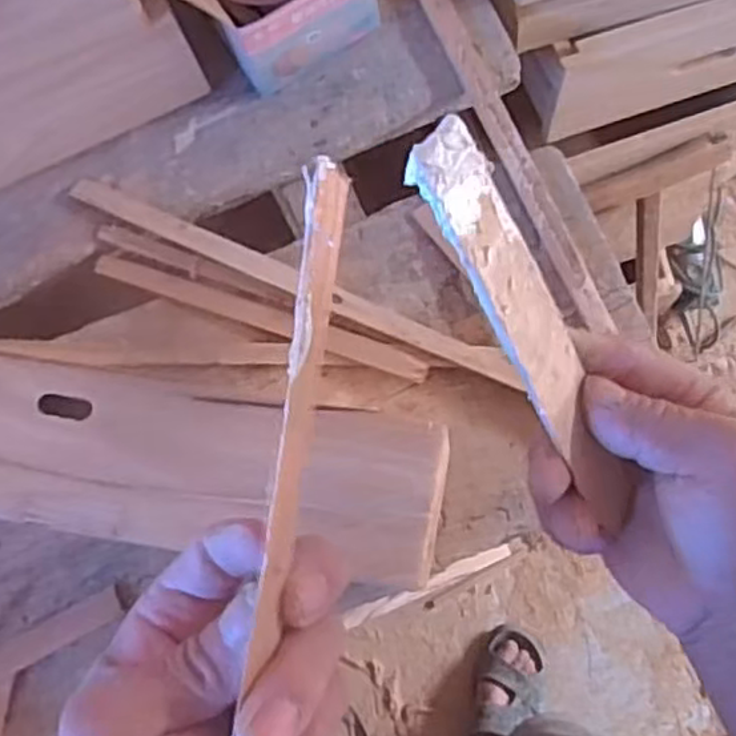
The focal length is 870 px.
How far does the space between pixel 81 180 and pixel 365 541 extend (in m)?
0.430

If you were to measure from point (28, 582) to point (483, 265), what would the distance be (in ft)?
1.935

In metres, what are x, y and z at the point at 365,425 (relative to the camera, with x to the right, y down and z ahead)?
(0.001, 0.040, 0.605)

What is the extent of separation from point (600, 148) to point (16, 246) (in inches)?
25.24

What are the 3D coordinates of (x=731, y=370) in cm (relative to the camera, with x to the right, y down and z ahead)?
(60.3, 0.5, 138.1)

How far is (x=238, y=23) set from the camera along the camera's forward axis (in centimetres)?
71.2

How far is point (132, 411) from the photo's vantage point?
62.6 cm

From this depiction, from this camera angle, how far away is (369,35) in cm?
80.9

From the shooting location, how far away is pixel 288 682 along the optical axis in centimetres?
26.7

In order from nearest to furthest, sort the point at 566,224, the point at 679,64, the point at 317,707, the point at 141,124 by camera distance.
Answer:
the point at 317,707 → the point at 566,224 → the point at 141,124 → the point at 679,64

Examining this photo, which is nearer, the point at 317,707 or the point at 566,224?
the point at 317,707

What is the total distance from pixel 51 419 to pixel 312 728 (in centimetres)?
42.0

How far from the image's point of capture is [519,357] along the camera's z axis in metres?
0.295

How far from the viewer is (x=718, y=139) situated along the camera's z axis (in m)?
0.998

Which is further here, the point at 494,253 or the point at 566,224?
the point at 566,224

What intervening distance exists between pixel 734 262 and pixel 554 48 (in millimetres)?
735

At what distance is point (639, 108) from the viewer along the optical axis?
3.111 ft

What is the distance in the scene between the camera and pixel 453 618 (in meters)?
1.362

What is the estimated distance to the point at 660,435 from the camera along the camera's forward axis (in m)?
0.318

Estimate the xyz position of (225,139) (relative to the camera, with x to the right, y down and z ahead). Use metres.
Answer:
(-0.126, -0.208, 0.814)

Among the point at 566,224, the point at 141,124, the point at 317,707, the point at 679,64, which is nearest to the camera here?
the point at 317,707

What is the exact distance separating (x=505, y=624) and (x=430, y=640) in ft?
0.394
